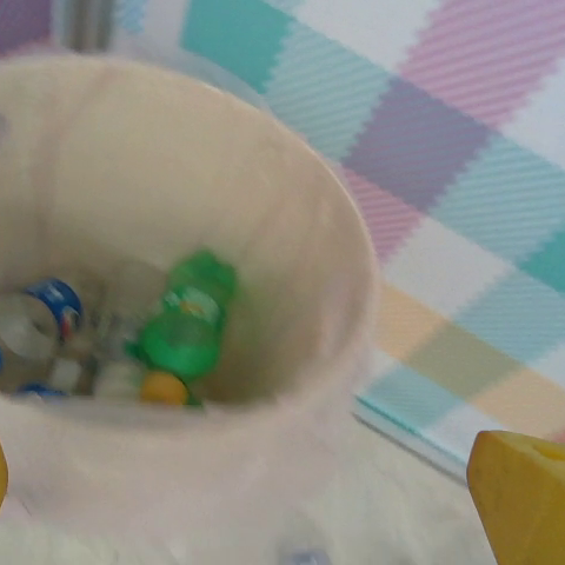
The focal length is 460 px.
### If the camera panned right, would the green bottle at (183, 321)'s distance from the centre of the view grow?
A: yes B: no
A: yes

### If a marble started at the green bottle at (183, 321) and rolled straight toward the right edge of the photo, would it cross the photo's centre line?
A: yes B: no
A: yes

